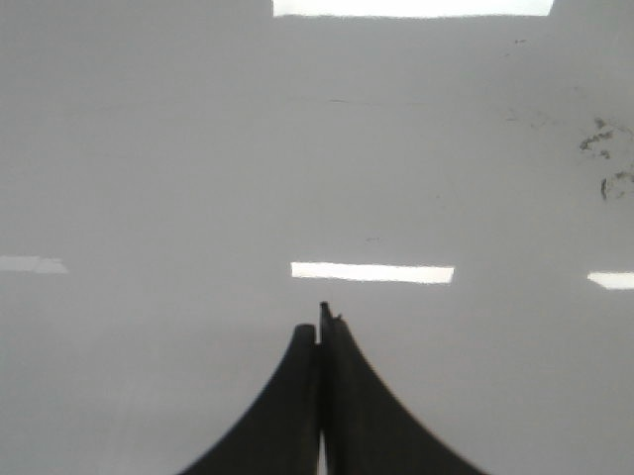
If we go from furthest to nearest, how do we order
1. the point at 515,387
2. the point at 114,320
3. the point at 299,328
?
the point at 114,320
the point at 515,387
the point at 299,328

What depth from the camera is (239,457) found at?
65 mm

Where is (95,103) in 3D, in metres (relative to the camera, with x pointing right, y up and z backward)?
(-0.163, 0.090, -0.355)

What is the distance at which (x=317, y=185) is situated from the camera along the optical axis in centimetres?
33.6

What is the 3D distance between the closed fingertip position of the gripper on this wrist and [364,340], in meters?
0.21

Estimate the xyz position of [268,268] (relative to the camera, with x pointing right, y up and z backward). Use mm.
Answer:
(-35, -28, -330)

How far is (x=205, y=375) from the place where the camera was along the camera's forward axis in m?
0.32

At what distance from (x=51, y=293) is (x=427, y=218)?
0.871 feet

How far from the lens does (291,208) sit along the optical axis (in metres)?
0.34

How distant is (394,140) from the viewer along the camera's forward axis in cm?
33.6

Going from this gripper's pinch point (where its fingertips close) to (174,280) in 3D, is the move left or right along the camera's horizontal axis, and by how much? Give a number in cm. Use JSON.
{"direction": "left", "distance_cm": 10.1}

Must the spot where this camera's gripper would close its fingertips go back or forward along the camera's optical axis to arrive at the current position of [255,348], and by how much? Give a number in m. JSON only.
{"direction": "forward", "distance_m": 0.205}

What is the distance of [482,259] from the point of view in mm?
321

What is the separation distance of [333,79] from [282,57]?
0.131 feet

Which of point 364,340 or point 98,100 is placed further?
point 98,100

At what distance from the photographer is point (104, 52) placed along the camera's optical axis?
0.36 m

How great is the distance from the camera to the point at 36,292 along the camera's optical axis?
13.45 inches

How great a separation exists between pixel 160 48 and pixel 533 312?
1.034ft

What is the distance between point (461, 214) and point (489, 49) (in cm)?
11.9

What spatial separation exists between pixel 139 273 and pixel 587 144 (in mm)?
317

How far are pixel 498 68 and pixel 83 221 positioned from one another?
311 millimetres

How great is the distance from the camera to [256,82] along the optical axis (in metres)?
0.35

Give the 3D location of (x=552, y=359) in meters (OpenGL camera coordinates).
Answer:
(0.146, -0.084, -0.309)

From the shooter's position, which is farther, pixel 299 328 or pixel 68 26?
pixel 68 26

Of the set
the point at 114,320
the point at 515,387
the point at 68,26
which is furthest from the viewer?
the point at 68,26

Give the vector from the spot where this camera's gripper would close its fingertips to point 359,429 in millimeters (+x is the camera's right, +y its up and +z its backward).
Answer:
(5, 2, 46)

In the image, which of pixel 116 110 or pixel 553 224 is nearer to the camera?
pixel 553 224
